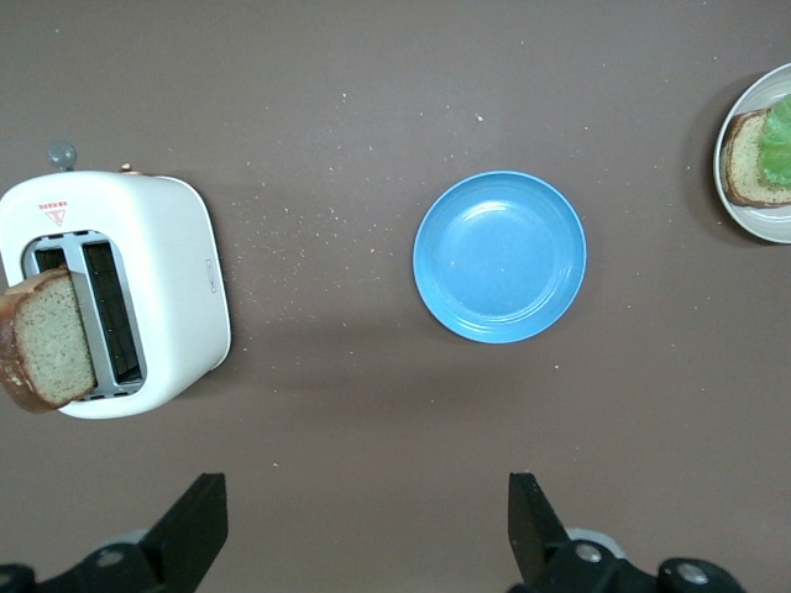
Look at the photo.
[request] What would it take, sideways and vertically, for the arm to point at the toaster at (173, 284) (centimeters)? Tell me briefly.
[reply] Roughly 20.0 centimeters to the left and 5.3 centimeters up.
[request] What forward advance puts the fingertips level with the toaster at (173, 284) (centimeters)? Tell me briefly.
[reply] Still 28.4 centimeters.
